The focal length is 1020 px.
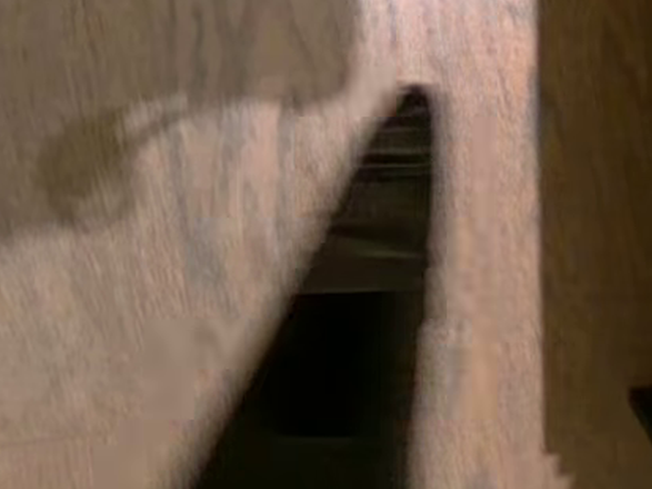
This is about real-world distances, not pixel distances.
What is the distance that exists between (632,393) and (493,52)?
207 millimetres

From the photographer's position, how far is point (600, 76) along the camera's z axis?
471mm

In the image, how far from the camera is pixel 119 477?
0.54 meters

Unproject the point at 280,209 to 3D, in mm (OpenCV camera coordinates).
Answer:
(-19, -17, 490)

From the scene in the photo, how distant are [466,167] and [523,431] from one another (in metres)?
0.16

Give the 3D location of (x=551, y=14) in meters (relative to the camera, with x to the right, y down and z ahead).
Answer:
(0.106, -0.107, 0.459)

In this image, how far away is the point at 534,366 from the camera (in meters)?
0.53

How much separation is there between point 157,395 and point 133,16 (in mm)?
186

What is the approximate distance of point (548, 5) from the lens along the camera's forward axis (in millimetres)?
457

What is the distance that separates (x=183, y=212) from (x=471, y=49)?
0.15 meters

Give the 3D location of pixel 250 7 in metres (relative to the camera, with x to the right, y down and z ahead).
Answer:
(-0.032, -0.105, 0.454)

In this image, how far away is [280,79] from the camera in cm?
46.7

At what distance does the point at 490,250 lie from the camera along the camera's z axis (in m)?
0.50

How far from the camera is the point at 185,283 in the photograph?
50.2cm

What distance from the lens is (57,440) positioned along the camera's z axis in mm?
530

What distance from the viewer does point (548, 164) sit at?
0.49 metres

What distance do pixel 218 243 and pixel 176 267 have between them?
0.075ft

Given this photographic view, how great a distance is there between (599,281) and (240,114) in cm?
20.0
